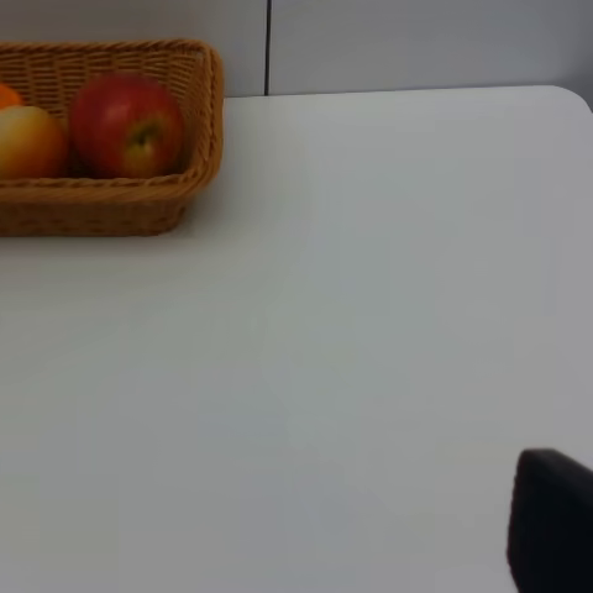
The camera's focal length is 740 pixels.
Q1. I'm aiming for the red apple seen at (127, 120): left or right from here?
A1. left

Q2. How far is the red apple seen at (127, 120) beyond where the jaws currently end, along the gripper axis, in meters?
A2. 0.435

